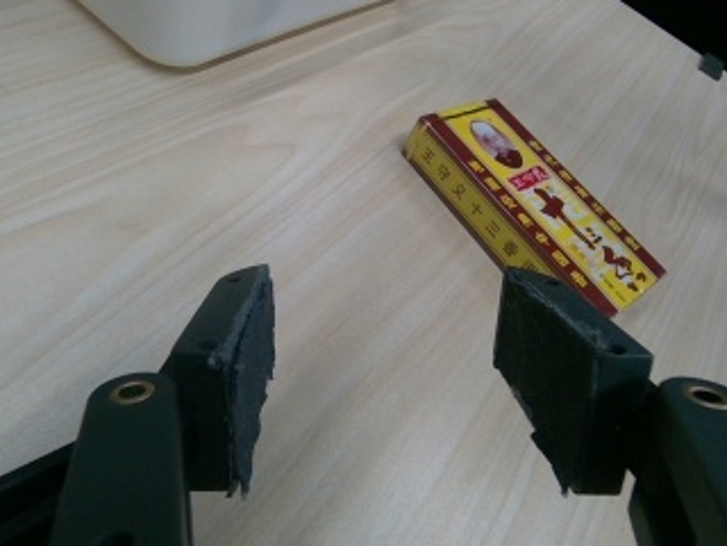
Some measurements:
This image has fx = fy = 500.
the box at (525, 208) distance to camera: 213 mm
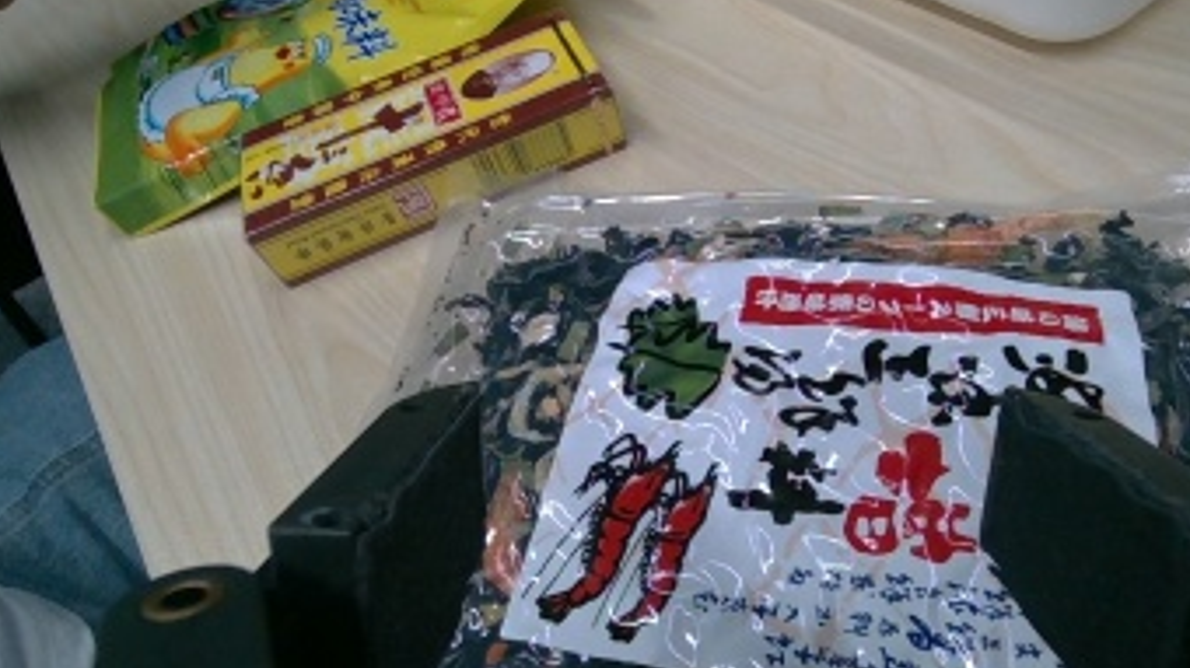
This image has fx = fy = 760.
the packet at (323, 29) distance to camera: 293 mm
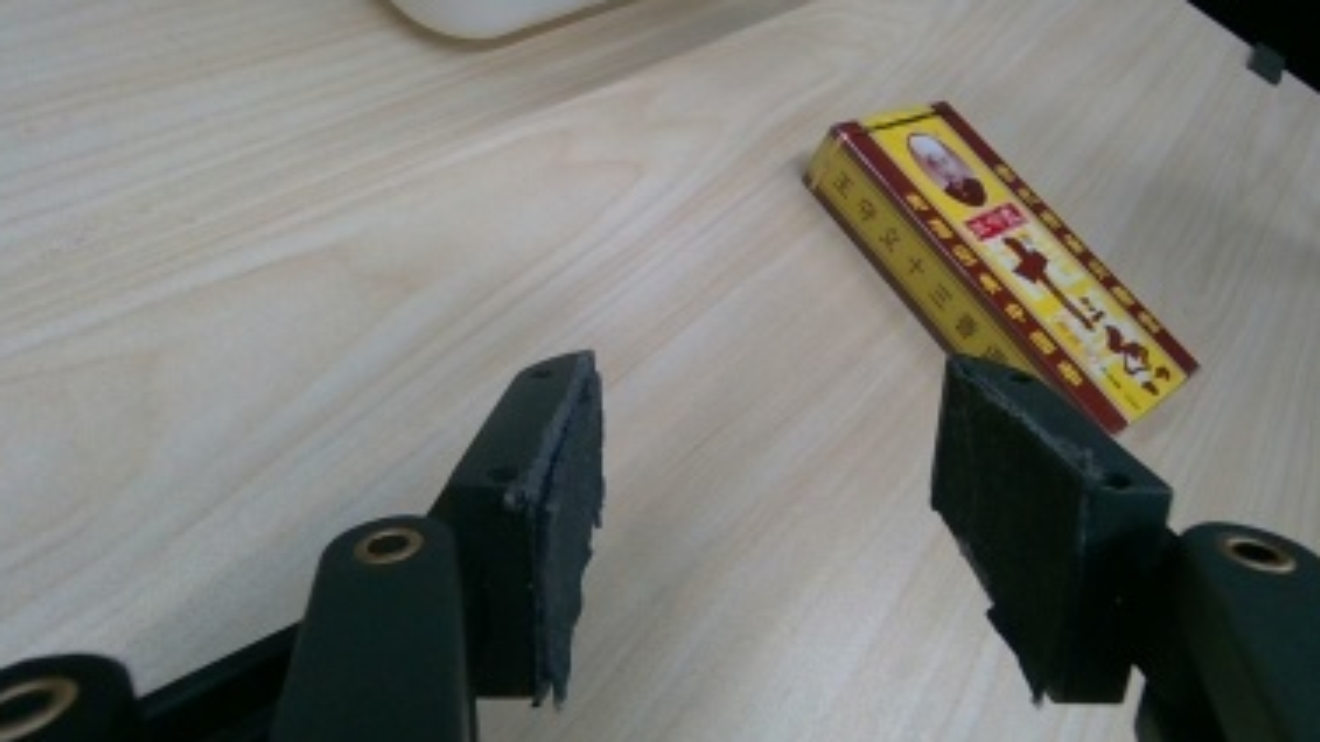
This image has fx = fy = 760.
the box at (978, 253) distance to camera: 219 mm
